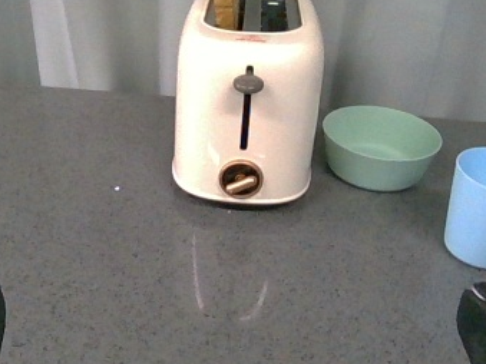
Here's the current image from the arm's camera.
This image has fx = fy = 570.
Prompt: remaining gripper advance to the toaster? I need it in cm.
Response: Roughly 35 centimetres.

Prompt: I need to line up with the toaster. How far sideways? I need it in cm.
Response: Right: 5 centimetres.

